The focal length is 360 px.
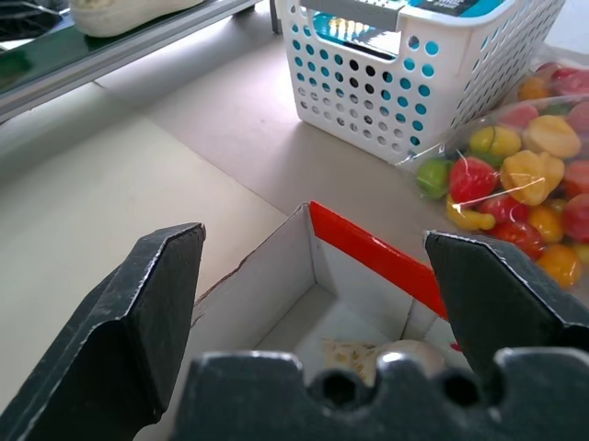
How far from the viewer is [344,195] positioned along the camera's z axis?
0.301 m

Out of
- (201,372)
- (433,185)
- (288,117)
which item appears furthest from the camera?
(288,117)

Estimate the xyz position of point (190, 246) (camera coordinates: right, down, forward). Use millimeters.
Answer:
(-25, 7, 91)

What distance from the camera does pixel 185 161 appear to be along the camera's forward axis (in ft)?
1.159

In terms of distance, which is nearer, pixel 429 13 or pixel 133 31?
pixel 429 13

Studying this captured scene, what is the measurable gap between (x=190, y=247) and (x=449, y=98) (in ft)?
0.700

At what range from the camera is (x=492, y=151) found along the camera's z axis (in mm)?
258

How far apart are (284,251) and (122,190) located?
0.213 meters

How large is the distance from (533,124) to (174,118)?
0.337 m

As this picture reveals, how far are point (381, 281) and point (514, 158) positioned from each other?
0.142 m

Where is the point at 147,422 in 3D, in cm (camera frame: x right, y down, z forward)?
(-2.7, 3.8, 6.8)

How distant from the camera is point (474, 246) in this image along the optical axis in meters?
0.079

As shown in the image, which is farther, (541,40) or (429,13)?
(541,40)

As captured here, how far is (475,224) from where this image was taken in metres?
0.251

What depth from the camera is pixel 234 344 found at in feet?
0.661

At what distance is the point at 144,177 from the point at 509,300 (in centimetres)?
33.3

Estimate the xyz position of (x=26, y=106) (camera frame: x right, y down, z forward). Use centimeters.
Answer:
(-25.9, -11.0, 35.2)

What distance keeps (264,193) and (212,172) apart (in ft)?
0.197

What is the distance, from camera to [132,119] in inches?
16.02

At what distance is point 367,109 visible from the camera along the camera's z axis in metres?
0.291

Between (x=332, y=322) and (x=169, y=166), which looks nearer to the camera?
(x=332, y=322)

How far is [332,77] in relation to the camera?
29.4 centimetres

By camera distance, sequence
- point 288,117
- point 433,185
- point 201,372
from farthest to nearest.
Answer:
point 288,117, point 433,185, point 201,372
